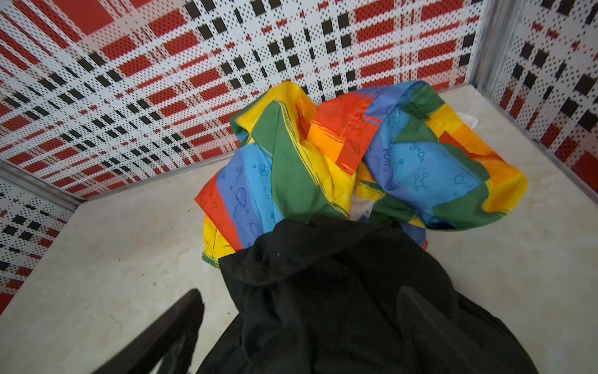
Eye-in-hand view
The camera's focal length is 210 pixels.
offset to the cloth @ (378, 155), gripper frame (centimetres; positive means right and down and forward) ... [8.2, -1.3, 14.5]
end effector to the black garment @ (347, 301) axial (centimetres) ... 4.6
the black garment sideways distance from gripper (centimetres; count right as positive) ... 3.7
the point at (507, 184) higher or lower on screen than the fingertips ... higher
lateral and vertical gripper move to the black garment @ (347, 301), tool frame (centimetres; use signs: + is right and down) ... [3.7, 6.5]
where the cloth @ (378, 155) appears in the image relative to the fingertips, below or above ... above
